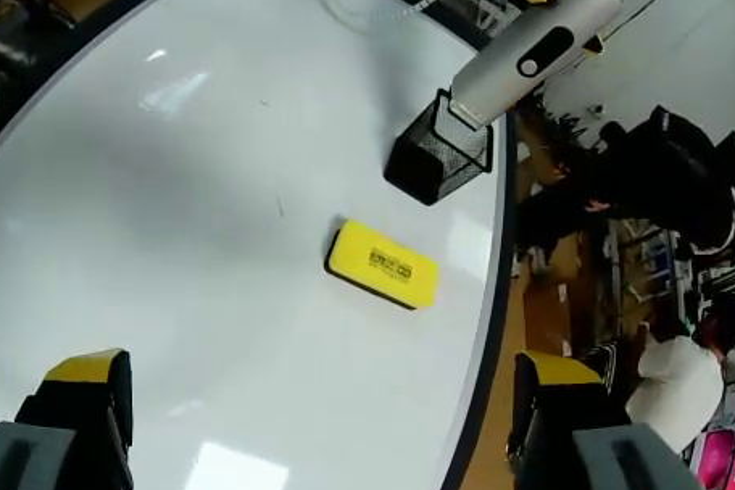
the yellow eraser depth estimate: 0.301 meters.
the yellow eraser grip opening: 0.050 meters.
